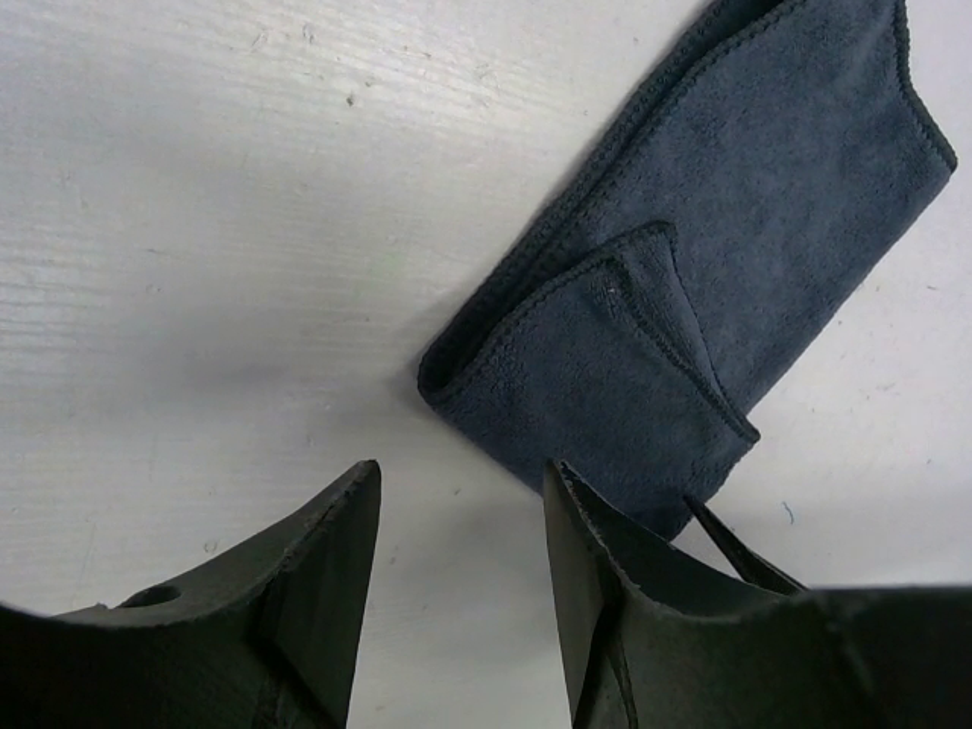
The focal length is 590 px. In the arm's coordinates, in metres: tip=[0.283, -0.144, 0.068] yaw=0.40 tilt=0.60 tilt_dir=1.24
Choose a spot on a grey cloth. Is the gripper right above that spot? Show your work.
Grey cloth: pixel (778, 152)
Spot straight below the gripper: (396, 378)
Gap right in the image ≈ 0.149 m
Gap up in the image ≈ 0.070 m
Image right, in the arm's axes = (cos(yaw), sin(yaw)) = (cos(0.40), sin(0.40)) = (0.921, 0.389)
Image up, in the arm's axes = (-sin(yaw), cos(yaw)) = (-0.389, 0.921)
Move = gap right · image right + gap up · image up = 0.149 · (0.921, 0.389) + 0.070 · (-0.389, 0.921) = (0.110, 0.122) m
Goal = tip + move = (0.283, -0.144) + (0.110, 0.122) = (0.393, -0.022) m
Length of the move = √(0.110² + 0.122²) = 0.164 m
Lined up (within 0.02 m)? 0.164 ≥ 0.02, so no
